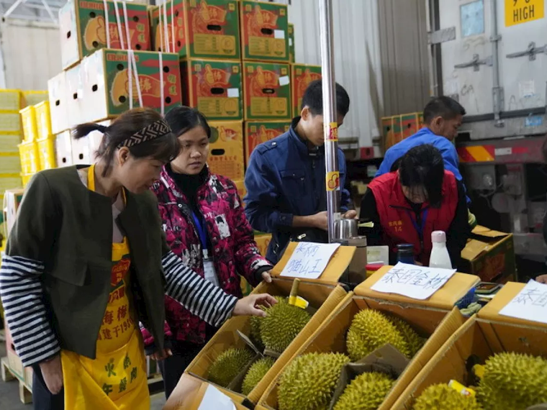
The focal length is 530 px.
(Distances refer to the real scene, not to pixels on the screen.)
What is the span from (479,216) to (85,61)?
3.10 metres

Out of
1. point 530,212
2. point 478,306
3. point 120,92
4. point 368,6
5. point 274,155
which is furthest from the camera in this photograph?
point 368,6

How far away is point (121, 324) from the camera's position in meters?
1.53

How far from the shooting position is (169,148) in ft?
4.79

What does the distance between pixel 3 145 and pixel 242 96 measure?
403 centimetres

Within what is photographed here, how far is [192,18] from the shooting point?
3480mm

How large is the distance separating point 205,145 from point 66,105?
2469 mm

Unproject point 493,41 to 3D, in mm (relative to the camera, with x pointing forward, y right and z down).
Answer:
(3899, 1600, -1191)

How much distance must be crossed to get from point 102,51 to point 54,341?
7.45 feet

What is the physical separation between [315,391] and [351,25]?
4.96 meters

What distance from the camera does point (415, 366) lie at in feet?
3.55

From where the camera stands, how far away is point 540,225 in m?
3.88

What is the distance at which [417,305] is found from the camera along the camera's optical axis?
1.26 meters

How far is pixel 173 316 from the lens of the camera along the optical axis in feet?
5.98

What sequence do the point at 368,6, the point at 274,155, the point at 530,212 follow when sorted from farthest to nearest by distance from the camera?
the point at 368,6 > the point at 530,212 > the point at 274,155

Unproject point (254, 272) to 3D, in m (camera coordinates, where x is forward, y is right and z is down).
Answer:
(1.83, -0.06, 0.23)

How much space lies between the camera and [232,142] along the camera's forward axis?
3.65 m

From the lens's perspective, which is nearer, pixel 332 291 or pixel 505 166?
pixel 332 291

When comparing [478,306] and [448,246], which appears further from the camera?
[448,246]

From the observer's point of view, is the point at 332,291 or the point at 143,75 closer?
the point at 332,291

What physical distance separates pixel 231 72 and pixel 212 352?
8.29 ft

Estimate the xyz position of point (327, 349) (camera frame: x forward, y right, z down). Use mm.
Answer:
(1316, 134, 356)

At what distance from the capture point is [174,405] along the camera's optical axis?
137 cm
